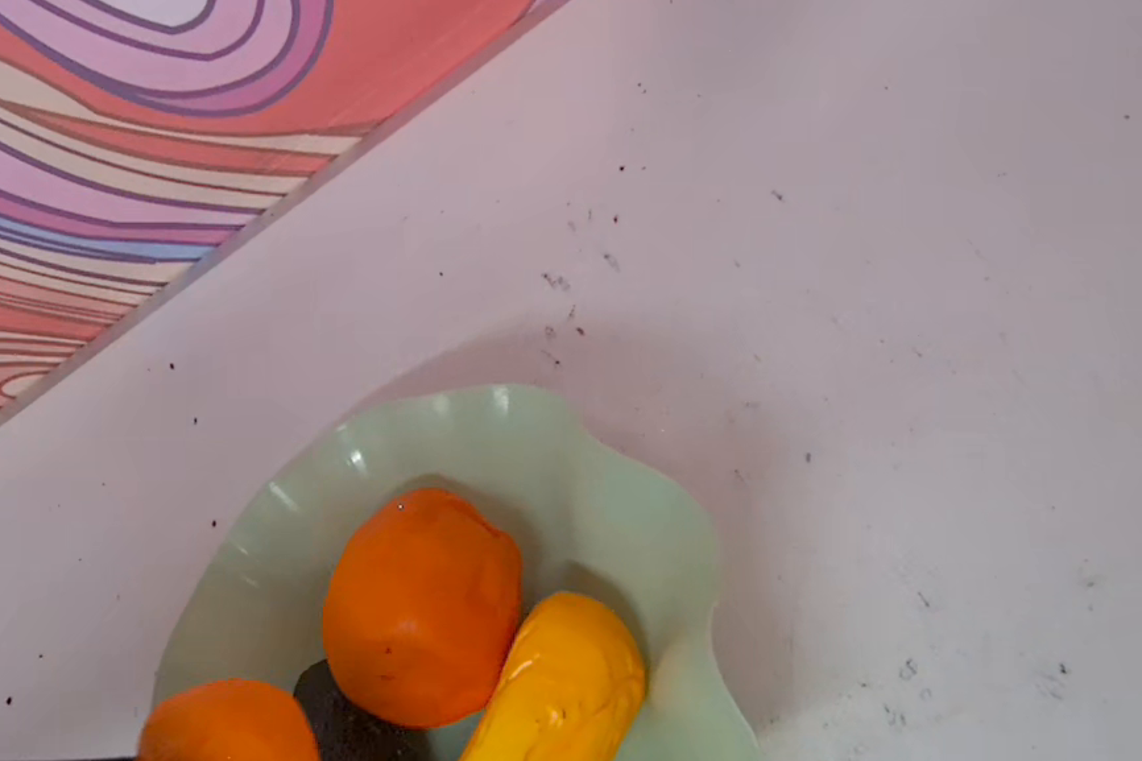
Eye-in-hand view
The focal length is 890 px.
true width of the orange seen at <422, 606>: 0.07 m
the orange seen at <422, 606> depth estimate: 0.29 m
